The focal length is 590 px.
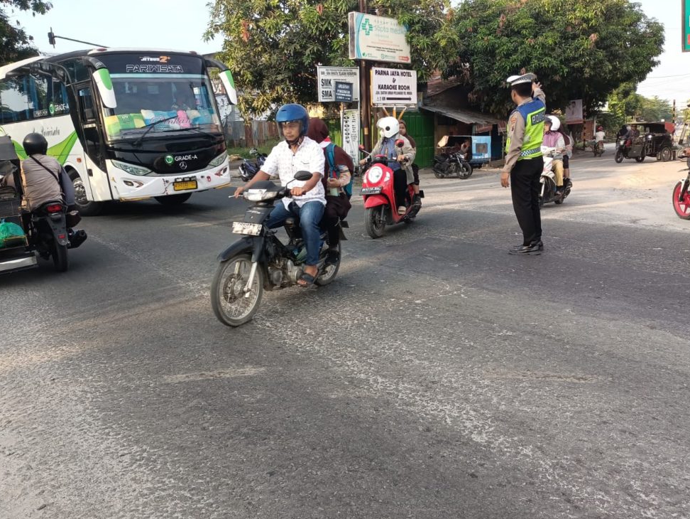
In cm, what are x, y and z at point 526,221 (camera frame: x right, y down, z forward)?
(210, -44, 679)

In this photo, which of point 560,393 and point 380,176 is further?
point 380,176

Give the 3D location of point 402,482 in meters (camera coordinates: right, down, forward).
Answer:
(0.24, 0.93, 2.47)

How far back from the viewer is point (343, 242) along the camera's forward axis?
7899mm

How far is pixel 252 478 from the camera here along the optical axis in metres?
2.55

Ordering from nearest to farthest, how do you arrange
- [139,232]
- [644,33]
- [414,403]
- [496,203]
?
[414,403]
[139,232]
[496,203]
[644,33]

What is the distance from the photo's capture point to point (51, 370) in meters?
3.91

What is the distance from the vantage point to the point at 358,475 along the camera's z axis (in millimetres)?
2539

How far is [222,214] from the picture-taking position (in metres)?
11.0

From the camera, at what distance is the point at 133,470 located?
2.66 metres

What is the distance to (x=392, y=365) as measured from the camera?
370 cm

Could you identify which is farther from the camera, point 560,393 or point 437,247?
point 437,247

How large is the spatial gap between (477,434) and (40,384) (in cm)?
268

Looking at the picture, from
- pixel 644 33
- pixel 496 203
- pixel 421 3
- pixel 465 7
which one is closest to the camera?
pixel 496 203

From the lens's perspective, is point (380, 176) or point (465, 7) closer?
point (380, 176)

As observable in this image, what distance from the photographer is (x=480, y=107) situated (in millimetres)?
25633

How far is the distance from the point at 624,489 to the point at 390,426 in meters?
1.06

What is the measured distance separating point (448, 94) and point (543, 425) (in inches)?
970

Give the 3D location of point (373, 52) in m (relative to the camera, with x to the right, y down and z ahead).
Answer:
(0.90, -6.45, 18.17)

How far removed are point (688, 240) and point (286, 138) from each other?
17.2 feet

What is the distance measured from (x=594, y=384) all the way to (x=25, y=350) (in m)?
3.89

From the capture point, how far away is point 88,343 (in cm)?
438

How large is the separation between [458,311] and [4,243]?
4.88 meters
